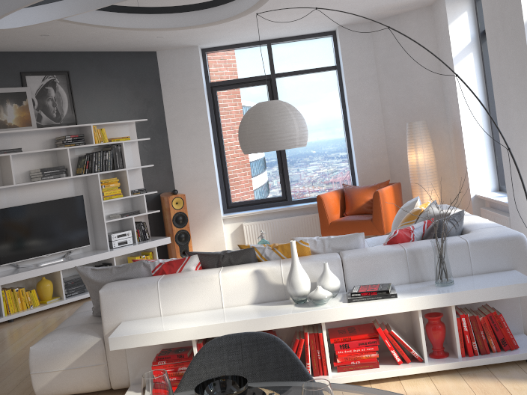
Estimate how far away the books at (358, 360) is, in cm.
416.9
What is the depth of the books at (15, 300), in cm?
725.9
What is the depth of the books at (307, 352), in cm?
415.2
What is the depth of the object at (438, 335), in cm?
414.0
